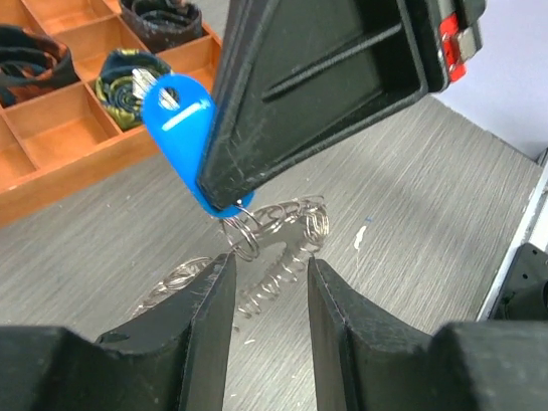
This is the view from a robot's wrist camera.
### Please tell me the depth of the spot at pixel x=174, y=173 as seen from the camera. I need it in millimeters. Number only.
446

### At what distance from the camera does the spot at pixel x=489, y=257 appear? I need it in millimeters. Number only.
461

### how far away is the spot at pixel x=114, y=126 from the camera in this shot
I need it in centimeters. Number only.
40.4

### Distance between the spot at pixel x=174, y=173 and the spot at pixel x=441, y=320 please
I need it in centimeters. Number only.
33.2

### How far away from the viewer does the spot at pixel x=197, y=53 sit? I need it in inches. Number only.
19.7

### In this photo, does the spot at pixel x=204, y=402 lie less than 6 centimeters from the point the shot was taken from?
nope

